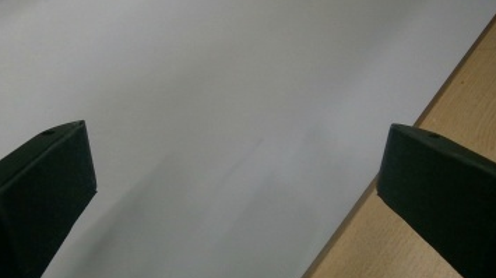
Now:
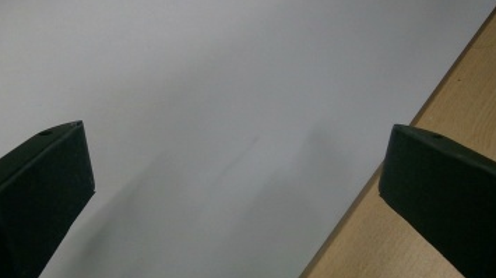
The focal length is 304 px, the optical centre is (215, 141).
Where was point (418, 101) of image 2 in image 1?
[421, 103]
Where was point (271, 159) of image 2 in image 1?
[275, 161]
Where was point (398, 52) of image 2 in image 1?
[402, 54]
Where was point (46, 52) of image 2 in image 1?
[55, 55]
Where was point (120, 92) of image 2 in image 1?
[127, 95]
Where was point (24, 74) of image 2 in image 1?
[34, 77]
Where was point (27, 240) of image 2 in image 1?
on the gripper
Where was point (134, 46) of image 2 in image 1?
[141, 50]
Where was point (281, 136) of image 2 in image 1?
[285, 137]
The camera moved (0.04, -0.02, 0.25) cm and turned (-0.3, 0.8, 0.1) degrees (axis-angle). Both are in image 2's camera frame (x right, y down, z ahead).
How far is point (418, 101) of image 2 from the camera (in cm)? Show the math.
Match in image 1: (421, 103)
Lens distortion: small
Without the rotation = (421, 103) rotated by (0.3, -0.8, -0.1) degrees = (415, 101)
Shift in x = 415 − 418 = -3 px, too small to triangulate
Depth ≈ 14.7 cm
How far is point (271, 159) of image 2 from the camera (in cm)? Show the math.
Match in image 1: (275, 161)
Lens distortion: small
Without the rotation = (275, 161) rotated by (0.3, -0.8, -0.1) degrees = (271, 159)
Shift in x = 271 − 271 = 0 px, too small to triangulate
Depth ≈ 12.9 cm
